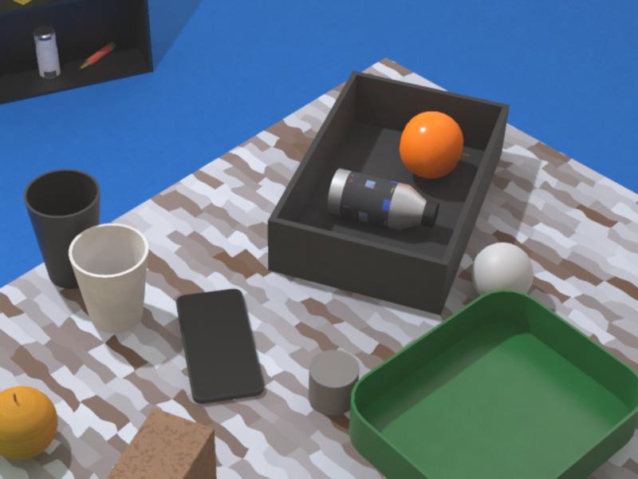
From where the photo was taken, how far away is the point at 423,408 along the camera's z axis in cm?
122.4

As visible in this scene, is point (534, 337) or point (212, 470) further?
point (534, 337)

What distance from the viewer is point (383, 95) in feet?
5.014

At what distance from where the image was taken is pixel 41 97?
316.0 centimetres

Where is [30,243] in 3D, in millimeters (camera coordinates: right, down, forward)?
(-650, 8, 2756)

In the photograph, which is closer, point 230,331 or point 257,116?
point 230,331

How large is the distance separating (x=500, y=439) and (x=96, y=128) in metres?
2.066

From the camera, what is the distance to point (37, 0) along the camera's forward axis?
3011 mm

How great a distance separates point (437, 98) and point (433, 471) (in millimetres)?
520

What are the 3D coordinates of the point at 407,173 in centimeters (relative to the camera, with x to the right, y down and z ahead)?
(10.9, -8.0, 149.5)

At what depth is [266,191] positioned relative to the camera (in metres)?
1.468

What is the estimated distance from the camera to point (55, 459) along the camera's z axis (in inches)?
46.04

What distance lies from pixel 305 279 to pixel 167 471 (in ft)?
1.152

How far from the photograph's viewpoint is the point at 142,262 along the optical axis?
1236mm

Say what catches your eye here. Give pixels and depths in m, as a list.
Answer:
- bottle (380, 201): 1.387 m
- cup (61, 230): 1.266 m

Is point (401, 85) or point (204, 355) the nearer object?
point (204, 355)

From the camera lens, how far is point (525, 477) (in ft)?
3.822

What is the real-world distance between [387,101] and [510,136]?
16.7 centimetres
